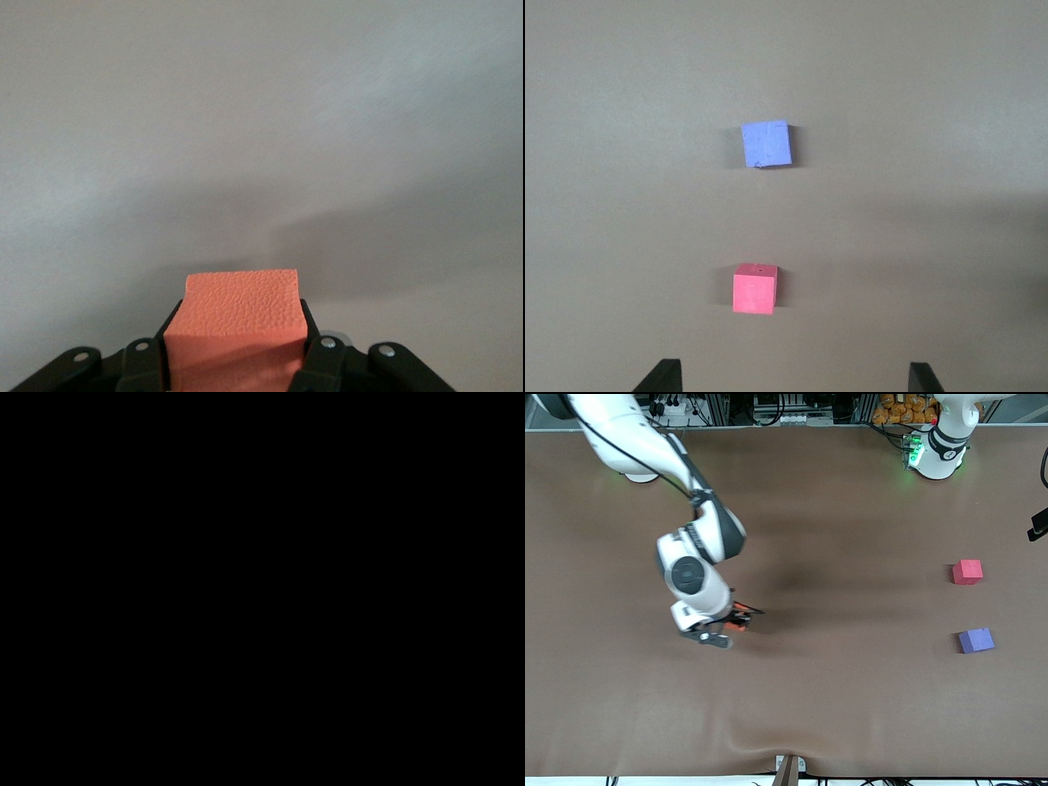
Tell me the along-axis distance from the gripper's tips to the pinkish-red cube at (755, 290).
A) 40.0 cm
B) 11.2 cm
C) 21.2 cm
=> A)
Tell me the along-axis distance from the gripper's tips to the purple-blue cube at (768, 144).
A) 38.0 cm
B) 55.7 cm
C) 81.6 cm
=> A)
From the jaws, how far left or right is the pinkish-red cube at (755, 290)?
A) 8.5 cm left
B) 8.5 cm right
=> A)
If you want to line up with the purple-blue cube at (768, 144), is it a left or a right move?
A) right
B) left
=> B)
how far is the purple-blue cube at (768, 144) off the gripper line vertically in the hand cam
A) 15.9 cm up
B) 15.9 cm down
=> A)
